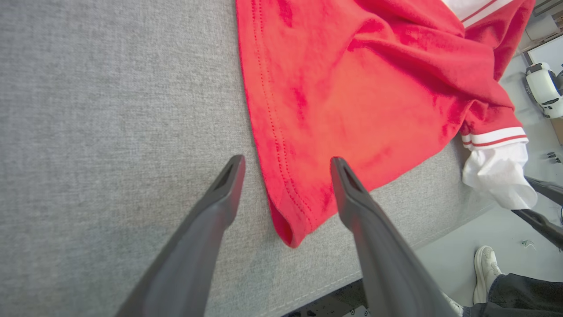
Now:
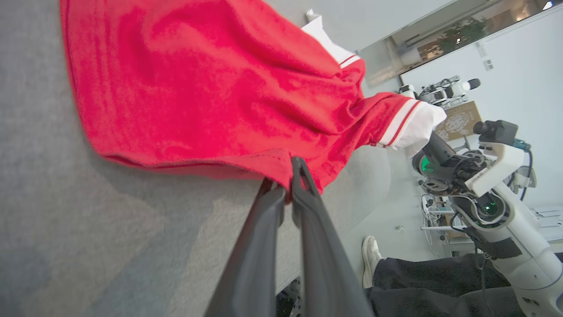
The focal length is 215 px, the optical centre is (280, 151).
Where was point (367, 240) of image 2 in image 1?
[481, 250]
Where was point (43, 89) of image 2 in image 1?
[232, 27]
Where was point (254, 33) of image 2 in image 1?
out of view
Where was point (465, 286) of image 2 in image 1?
out of view
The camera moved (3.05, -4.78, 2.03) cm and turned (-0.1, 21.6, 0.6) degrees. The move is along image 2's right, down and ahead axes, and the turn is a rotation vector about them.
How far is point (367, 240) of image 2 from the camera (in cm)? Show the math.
Same point in image 1: (481, 250)
Lens distortion: too large to triangulate
Depth by eye: about 104.0 cm
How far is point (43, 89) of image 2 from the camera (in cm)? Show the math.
Same point in image 1: (232, 27)
Lens distortion: too large to triangulate
Depth by eye: about 9.0 cm
